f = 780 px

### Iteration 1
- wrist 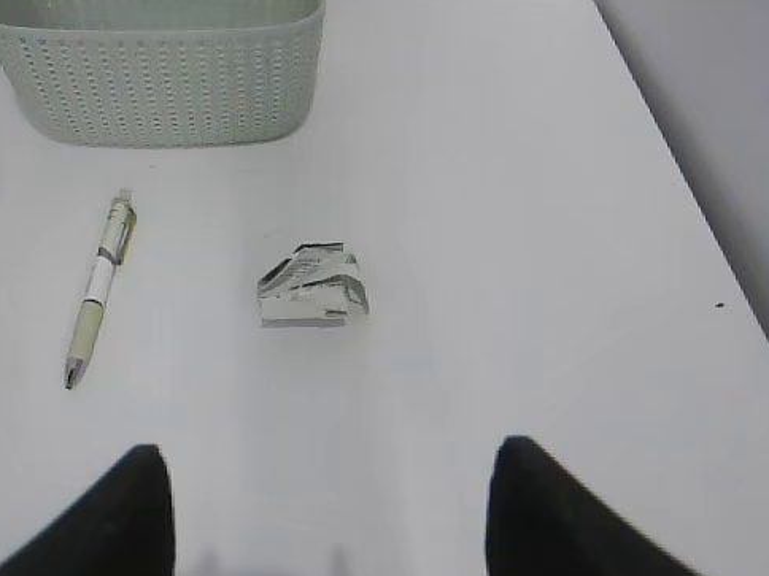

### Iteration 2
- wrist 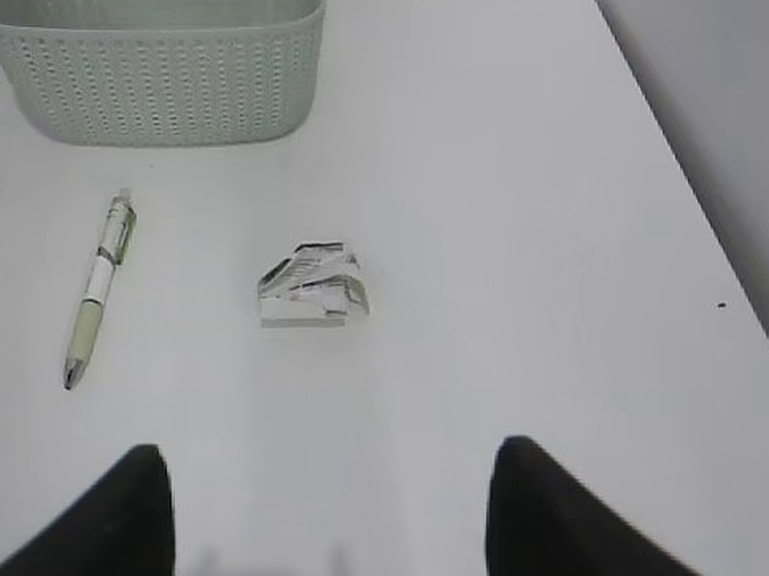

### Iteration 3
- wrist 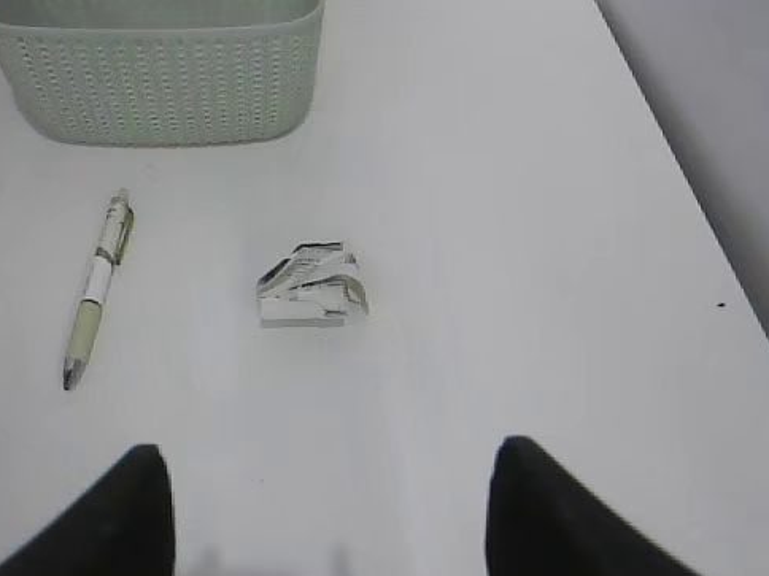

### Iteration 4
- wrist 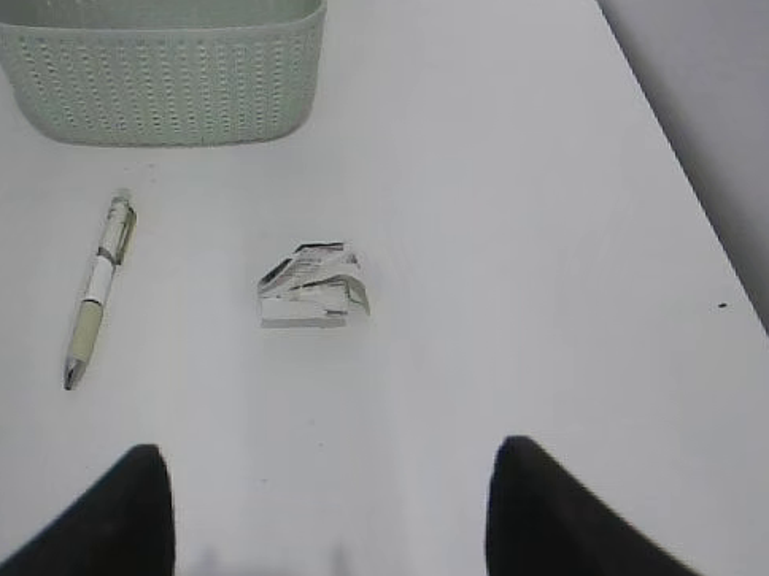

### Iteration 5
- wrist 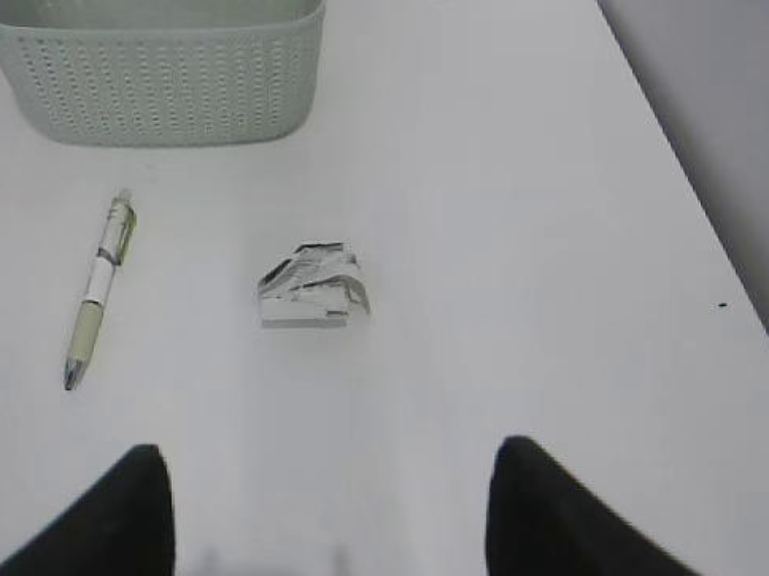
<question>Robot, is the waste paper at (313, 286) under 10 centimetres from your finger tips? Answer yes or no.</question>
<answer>no</answer>
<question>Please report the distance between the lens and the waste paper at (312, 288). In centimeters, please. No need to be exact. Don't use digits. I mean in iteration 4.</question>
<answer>forty-two centimetres</answer>
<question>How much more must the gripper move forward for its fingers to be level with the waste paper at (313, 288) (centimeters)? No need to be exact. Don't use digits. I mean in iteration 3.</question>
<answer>thirty centimetres</answer>
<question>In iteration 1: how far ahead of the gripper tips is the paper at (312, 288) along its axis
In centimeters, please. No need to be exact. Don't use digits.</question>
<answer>thirty centimetres</answer>
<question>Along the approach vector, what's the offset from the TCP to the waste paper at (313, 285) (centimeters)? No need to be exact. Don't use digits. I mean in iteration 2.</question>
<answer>thirty-one centimetres</answer>
